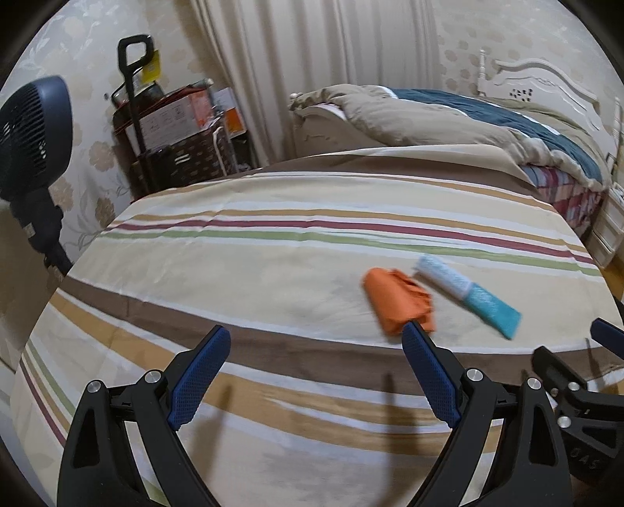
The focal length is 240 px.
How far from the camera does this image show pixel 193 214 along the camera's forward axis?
0.290 metres

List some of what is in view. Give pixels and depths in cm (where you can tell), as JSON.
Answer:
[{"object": "white-and-teal tube", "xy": [468, 295], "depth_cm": 14.3}, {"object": "crumpled orange wrapper", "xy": [398, 298], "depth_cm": 14.2}, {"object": "dark fan", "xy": [35, 129]}, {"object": "striped bed cover", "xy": [273, 242], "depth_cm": 22.3}]

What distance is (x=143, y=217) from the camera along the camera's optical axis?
0.314 m

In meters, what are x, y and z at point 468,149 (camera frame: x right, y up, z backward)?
(0.225, 0.162, -0.265)

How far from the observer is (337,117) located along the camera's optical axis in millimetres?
718

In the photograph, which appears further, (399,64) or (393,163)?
(399,64)

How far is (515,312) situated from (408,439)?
11.9cm

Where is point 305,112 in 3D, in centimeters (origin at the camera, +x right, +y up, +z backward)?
(-3.9, 76.9, -106.6)

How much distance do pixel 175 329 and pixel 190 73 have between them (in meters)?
1.969

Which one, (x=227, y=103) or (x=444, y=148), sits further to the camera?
(x=227, y=103)

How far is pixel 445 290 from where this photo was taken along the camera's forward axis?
6.14 inches

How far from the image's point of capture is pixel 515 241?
0.595ft

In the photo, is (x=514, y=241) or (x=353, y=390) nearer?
(x=353, y=390)

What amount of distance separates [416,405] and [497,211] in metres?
0.240

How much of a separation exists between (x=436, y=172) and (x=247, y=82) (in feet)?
5.637

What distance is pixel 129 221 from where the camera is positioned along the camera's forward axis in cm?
31.5

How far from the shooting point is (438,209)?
231 millimetres

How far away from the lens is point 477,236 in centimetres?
19.4
